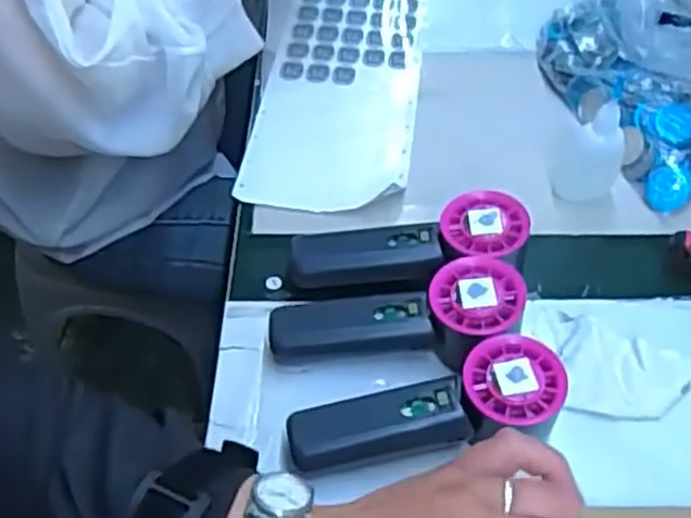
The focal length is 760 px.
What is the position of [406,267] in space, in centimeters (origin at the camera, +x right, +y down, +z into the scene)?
(4.1, 0.6, 49.9)

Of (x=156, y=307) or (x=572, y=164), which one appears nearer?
(x=572, y=164)

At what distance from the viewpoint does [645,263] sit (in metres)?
0.534

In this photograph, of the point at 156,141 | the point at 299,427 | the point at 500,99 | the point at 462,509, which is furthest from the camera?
the point at 500,99

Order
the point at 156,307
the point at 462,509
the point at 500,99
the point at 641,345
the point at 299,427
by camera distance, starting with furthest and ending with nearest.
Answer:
the point at 156,307 > the point at 500,99 > the point at 641,345 > the point at 299,427 > the point at 462,509

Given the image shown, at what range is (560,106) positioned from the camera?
0.643m

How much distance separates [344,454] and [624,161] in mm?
333

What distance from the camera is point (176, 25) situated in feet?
1.868

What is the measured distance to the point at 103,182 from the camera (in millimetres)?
747

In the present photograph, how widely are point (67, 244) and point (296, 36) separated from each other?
295 mm

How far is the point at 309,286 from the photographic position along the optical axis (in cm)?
51.4

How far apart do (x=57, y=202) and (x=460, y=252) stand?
0.436 meters

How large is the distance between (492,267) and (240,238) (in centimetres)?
18.7

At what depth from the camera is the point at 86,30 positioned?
0.557 metres

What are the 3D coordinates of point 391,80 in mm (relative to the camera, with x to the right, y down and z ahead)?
(40, -155, 660)

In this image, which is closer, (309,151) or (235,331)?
(235,331)

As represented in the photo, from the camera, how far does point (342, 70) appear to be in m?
0.666

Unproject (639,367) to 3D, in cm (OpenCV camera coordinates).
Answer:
(18.6, 6.9, 47.6)

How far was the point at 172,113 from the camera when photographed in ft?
1.894

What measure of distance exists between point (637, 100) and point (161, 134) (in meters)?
0.376

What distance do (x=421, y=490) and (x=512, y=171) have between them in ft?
1.115

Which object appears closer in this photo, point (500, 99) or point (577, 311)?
point (577, 311)

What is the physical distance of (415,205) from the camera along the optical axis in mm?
568
